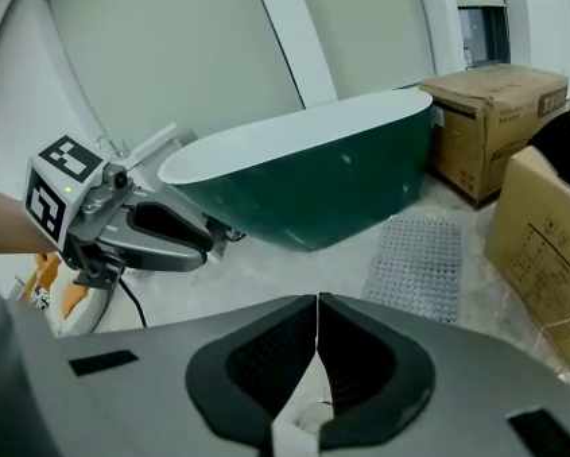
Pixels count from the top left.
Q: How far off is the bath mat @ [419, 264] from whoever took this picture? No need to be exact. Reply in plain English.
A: The bath mat @ [419, 264] is at a depth of 715 mm.
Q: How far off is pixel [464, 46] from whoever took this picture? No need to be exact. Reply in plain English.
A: Pixel [464, 46] is at a depth of 656 mm.
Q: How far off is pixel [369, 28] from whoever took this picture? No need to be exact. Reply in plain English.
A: Pixel [369, 28] is at a depth of 778 mm.
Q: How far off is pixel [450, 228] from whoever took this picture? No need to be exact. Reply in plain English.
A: Pixel [450, 228] is at a depth of 729 mm.
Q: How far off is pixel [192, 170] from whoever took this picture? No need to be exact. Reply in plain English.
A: Pixel [192, 170] is at a depth of 914 mm.
